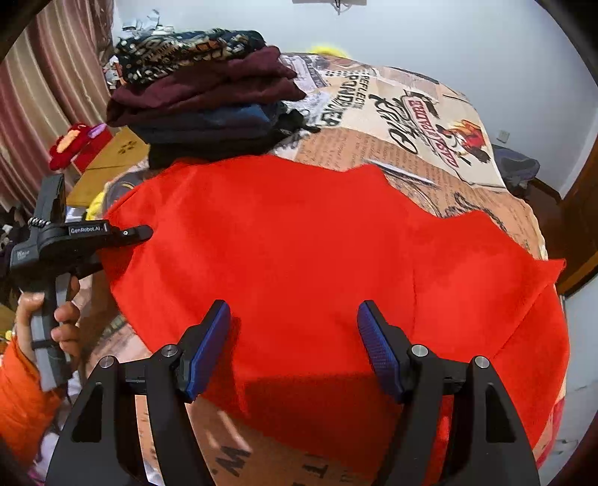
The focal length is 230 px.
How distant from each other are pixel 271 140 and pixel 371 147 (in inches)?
6.20

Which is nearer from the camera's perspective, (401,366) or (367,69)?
(401,366)

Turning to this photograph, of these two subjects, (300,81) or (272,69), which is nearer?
(272,69)

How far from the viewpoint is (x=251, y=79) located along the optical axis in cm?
23.9

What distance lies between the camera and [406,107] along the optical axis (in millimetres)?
445

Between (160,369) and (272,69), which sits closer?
(160,369)

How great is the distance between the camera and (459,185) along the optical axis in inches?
11.71

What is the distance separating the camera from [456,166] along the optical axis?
34.4 cm

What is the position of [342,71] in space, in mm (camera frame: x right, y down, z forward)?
(146, -504, 502)

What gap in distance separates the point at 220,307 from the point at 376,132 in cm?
36.1

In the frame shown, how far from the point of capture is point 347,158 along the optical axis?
0.300m

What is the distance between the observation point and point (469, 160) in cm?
36.1

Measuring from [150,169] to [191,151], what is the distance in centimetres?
11.0

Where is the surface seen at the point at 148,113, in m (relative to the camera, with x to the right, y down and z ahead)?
(-0.202, -0.189, 0.235)

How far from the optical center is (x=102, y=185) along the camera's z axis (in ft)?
1.641

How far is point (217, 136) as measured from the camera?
299 millimetres

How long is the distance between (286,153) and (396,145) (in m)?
0.180
